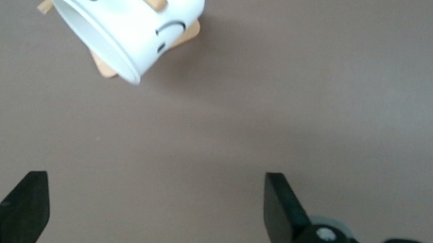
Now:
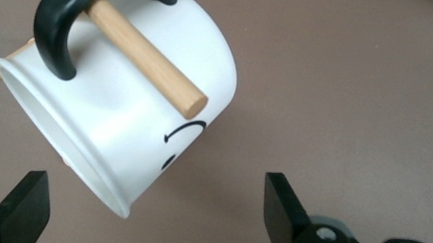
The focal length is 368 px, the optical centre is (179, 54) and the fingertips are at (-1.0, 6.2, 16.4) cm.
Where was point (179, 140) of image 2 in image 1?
[167, 33]
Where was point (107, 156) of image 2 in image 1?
[123, 44]
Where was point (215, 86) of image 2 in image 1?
[188, 0]
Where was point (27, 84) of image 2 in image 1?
[72, 4]
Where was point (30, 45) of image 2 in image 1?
out of view
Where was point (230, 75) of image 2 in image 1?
out of view
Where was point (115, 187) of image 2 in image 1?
[130, 62]
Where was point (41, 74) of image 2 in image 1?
out of view
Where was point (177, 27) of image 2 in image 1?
out of view
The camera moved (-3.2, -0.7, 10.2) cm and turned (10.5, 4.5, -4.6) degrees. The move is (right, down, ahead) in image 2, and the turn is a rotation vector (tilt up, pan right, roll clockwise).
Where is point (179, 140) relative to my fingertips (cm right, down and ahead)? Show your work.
Same point in image 1: (167, 33)
Lens distortion: small
Corrected for the turn = (167, 33) rotated by (-10.5, -4.5, 4.6) degrees = (137, 99)
Disparity in x = 137 − 179 = -42 px
Pixels from centre = 137 − 179 = -42 px
Depth = (focal length × move right − pixels from centre × move ahead) ÷ disparity = (368 × (-3.2) − (-42) × 10.2) ÷ (-42) = (-1177.6 − (-428.4)) ÷ (-42) = -749.2 ÷ (-42) = 17.8 cm
Right of the camera = (x − centre x) × depth ÷ focal length = (179 − 179) × 17.8 ÷ 368 = 0.0 cm
Down from the camera = (y − centre y) × depth ÷ focal length = (140 − 54) × 17.8 ÷ 368 = 4.2 cm
From the fingertips = (right, down, depth) − fingertips = (0.0, 4.2, 17.8) − (-1.0, 6.2, 16.4) = (1.0, -2.0, 1.4) cm
Between the fingers? no
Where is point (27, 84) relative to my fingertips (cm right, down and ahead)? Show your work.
Same point in image 1: (72, 4)
Lens distortion: small, but the parallax is too slight for a reliable depth
Estimated depth ≈ 14.6 cm
Right of the camera = (x − centre x) × depth ÷ focal length = (27 − 179) × 14.6 ÷ 368 = -6.0 cm
Down from the camera = (y − centre y) × depth ÷ focal length = (84 − 54) × 14.6 ÷ 368 = 1.2 cm
From the fingertips = (right, down, depth) − fingertips = (-6.0, 1.2, 14.6) − (-1.0, 6.2, 16.4) = (-5.0, -5.0, -1.8) cm
Between the fingers? no
